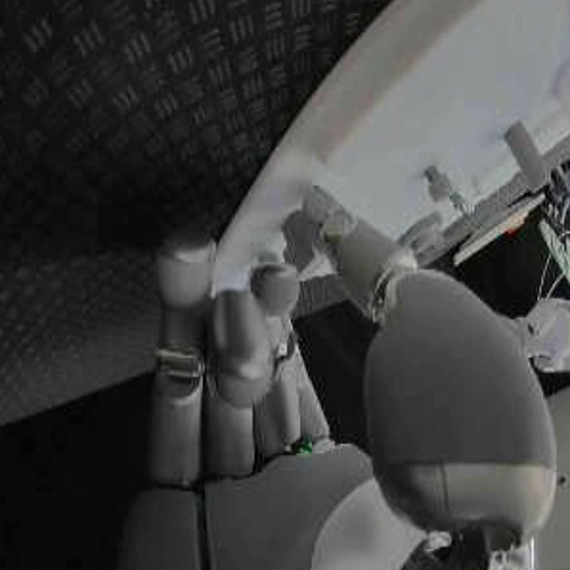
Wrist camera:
pixel (180,90) camera depth (cm): 6.4
pixel (354,169) camera depth (cm): 9.5
pixel (129,175) camera depth (cm): 7.7
